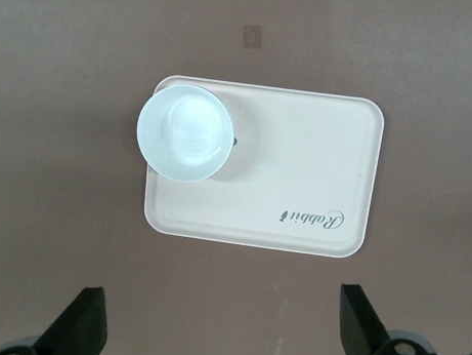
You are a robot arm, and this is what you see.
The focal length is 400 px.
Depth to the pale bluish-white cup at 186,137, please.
52.8 centimeters.
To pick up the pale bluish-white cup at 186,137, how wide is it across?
11.7 centimeters.
